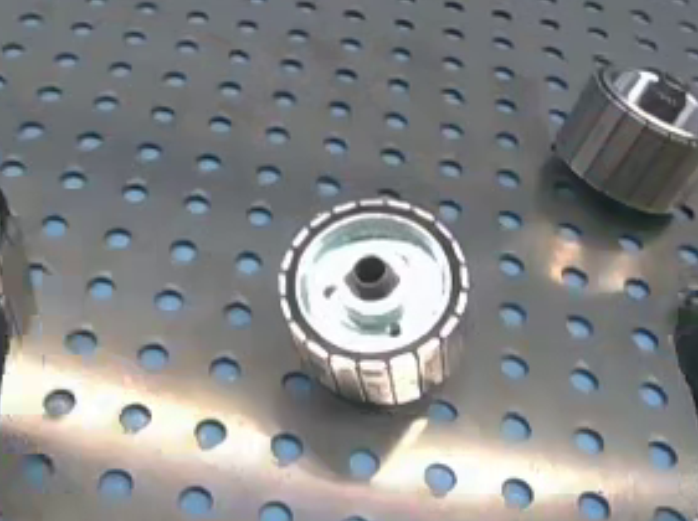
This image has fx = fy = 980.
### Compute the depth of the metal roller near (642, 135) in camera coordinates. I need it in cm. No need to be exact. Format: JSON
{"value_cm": 24}

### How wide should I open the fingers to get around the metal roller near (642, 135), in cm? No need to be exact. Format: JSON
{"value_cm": 3}

